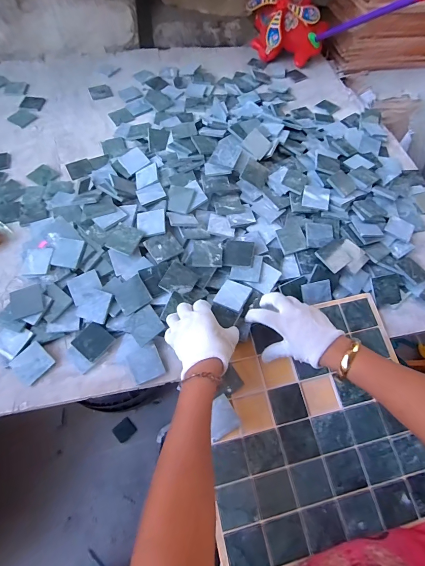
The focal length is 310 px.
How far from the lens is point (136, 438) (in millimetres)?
902

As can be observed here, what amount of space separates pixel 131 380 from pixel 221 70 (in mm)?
884

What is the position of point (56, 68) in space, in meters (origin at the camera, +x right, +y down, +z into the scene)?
(-0.435, -0.601, 0.915)

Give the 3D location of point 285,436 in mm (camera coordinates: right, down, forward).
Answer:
(106, 220, 439)

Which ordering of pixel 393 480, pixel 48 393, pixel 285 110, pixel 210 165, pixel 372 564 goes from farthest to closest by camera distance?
pixel 285 110
pixel 210 165
pixel 48 393
pixel 393 480
pixel 372 564

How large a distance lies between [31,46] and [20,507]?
1271mm

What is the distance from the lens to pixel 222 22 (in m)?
0.98

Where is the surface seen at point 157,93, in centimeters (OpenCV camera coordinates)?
(-14.2, -49.8, 84.2)

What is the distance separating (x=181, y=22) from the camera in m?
0.98

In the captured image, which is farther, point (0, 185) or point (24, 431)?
point (24, 431)

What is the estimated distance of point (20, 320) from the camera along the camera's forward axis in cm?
52.4

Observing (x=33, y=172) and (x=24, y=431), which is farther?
(x=24, y=431)

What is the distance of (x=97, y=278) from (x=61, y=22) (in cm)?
84.3

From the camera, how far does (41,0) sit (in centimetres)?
87.2

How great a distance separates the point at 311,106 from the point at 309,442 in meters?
0.80

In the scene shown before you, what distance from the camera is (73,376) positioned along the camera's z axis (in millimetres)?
499

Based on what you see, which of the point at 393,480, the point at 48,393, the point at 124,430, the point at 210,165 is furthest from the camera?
the point at 124,430

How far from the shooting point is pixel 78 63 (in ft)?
3.05

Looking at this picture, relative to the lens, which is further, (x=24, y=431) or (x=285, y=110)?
(x=24, y=431)

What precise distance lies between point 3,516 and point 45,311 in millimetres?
668

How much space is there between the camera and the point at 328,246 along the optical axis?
533 millimetres

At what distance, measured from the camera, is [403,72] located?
37.59 inches
